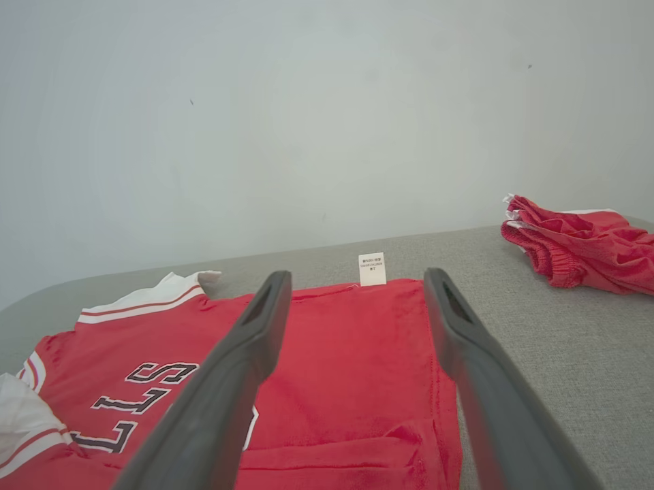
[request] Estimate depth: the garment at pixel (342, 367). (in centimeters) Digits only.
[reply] 27.1
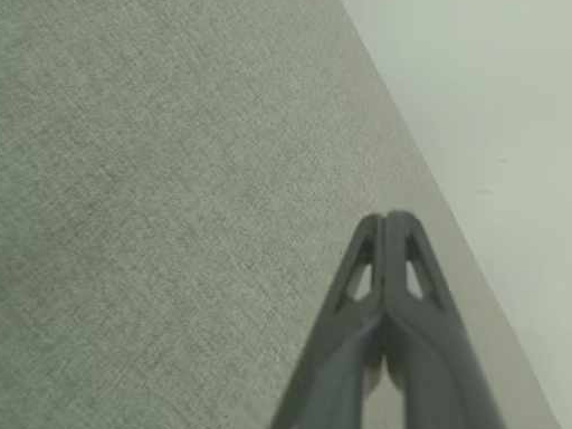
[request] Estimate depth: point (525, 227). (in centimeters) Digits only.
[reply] 66.1
